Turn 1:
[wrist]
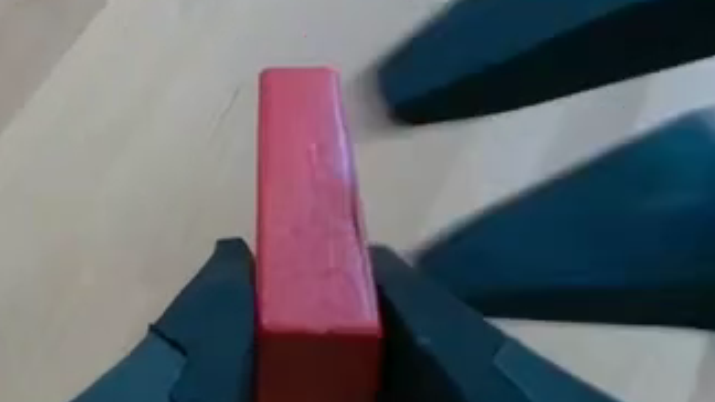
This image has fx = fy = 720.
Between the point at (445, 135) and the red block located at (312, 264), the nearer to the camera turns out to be the red block located at (312, 264).
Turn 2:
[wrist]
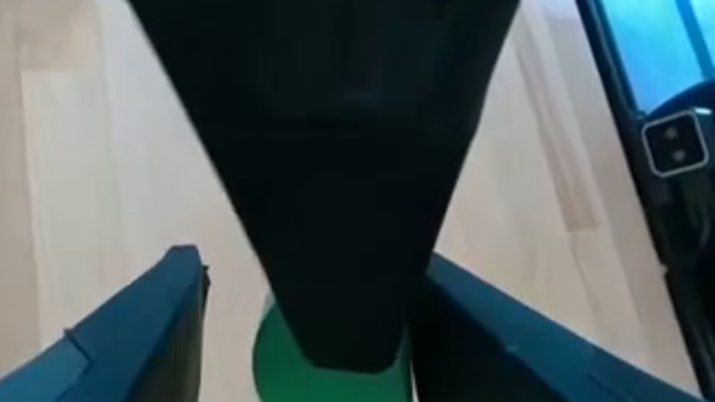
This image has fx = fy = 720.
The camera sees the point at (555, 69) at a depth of 0.62 metres.
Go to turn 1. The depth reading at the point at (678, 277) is 0.13 metres.
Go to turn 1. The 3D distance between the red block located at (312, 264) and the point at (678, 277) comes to 0.07 metres.
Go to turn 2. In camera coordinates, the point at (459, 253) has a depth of 0.50 metres.
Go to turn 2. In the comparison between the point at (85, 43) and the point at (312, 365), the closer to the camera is the point at (312, 365).
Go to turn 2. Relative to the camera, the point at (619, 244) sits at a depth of 0.60 metres.
